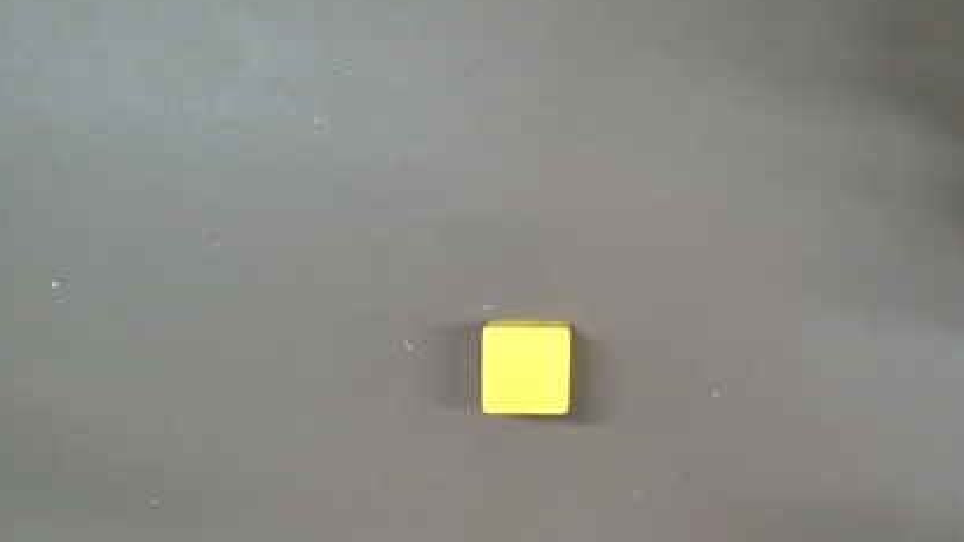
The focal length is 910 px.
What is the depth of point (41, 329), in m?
0.56
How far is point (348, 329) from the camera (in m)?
0.56
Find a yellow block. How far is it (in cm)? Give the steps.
Location: (528, 369)
Endpoints: (526, 320), (526, 416)
Size in pixels = 416 - 320 = 96 px
Physical size ≈ 5.4 cm
Depth = focal length · physical size / size in pixels = 910 · 5.4 / 96 = 51.2 cm
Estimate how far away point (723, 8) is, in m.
0.53
